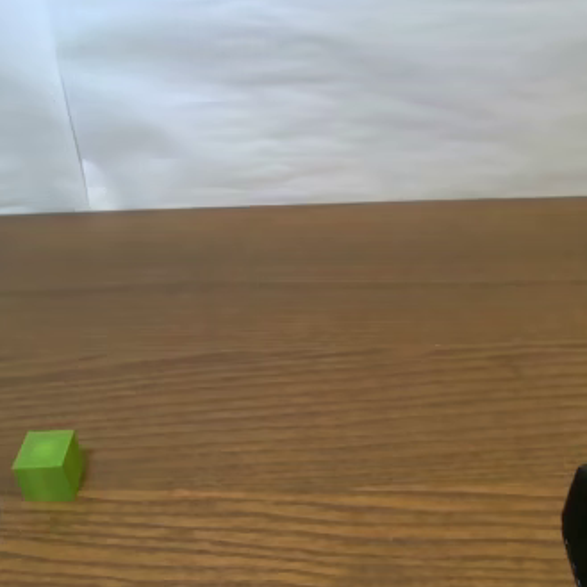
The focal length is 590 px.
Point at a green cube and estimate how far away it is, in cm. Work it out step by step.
Location: (50, 459)
Endpoints: (13, 465), (82, 465)
Apparent size = 82 - 13 = 69 px
Physical size ~ 3.5 cm
Depth = focal length * physical size / apparent size = 590 * 3.5 / 69 = 29.9 cm
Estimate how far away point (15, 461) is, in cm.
34.3
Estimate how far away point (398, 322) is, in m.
0.443
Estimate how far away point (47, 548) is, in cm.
28.7
